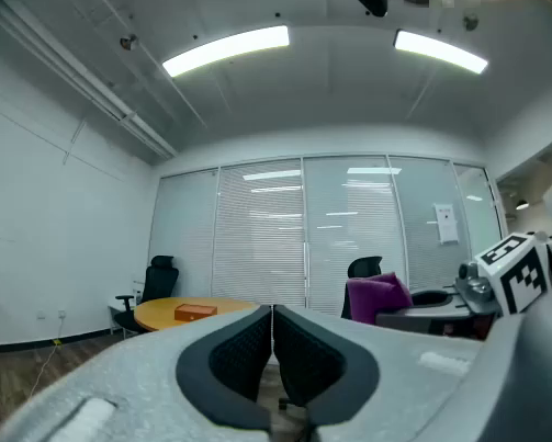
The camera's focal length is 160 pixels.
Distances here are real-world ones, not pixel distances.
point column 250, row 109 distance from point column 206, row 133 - 0.82 meters
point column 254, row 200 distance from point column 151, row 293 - 1.78 meters
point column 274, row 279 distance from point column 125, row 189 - 2.50 meters
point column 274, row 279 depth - 1.75 meters
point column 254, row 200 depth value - 2.02 meters
